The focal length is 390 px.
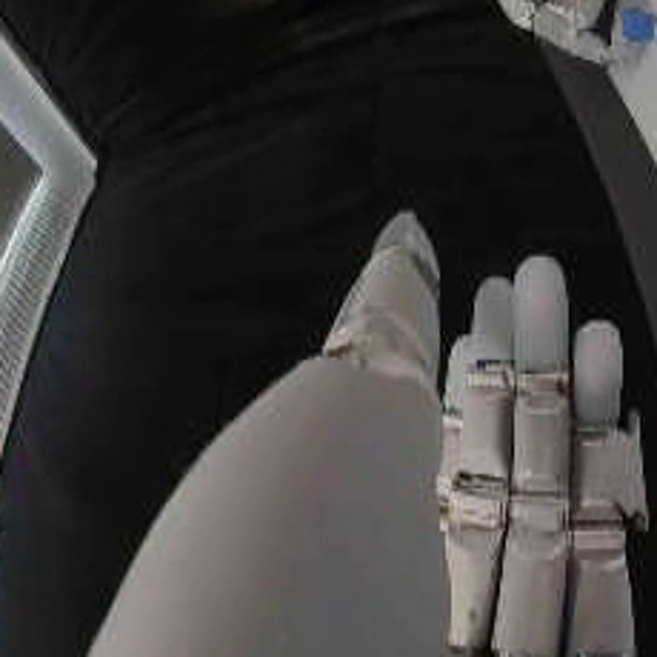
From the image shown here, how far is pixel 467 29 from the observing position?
3.444ft

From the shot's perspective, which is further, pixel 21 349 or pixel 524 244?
pixel 21 349

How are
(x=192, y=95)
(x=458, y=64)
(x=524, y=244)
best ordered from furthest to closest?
(x=192, y=95), (x=458, y=64), (x=524, y=244)

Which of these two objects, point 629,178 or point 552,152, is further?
point 552,152

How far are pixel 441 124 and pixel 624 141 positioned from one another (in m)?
0.619

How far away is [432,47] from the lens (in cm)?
106.5

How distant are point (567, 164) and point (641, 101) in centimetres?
48.7

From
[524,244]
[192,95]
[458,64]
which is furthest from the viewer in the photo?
[192,95]

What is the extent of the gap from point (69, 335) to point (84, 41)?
3.141 feet

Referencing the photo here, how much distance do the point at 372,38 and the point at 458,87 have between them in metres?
0.427

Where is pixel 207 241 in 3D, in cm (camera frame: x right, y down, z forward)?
(-34.3, -20.4, 107.9)

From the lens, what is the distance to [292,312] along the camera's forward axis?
83.5cm

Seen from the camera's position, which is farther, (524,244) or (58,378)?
(58,378)

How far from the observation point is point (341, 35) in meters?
1.249

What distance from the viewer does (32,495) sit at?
1.002m

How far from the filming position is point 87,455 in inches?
37.25

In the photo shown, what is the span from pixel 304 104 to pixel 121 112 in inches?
39.24

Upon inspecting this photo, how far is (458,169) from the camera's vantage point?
81.1 cm

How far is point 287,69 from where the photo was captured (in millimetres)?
1328

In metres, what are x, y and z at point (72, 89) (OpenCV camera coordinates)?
(-1.175, -0.927, 1.501)

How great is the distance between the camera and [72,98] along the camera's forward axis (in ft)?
5.012

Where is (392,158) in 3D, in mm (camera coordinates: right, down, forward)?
(149, -333, 911)

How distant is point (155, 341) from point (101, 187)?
3.552 ft
